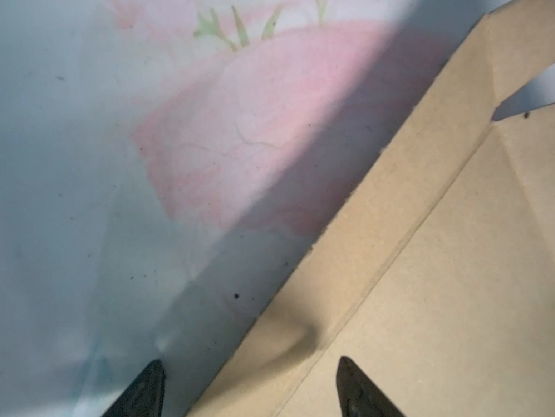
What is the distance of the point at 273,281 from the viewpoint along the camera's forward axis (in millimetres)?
102

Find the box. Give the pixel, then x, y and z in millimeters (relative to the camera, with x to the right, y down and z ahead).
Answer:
(435, 292), at (78, 40, 128)

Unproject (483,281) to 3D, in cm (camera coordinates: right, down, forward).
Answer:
(10.7, 3.6, 13.8)

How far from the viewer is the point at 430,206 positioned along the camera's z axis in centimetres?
11.6

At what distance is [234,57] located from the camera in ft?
0.29

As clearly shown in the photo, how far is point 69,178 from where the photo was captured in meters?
0.07

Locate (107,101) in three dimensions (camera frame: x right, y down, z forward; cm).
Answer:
(-5.5, -3.2, 7.4)

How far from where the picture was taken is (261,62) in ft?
0.30

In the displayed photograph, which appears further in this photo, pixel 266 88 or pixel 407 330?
pixel 407 330

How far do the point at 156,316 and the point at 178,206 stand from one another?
4.0 centimetres

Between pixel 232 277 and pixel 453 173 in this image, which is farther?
pixel 453 173

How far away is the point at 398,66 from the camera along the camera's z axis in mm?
111

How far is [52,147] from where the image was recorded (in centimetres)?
6.9

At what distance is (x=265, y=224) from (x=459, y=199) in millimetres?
94

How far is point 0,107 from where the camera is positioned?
6.4 centimetres

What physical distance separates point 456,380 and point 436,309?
4.9 centimetres

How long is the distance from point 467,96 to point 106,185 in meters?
0.14

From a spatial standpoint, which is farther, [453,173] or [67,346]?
[453,173]
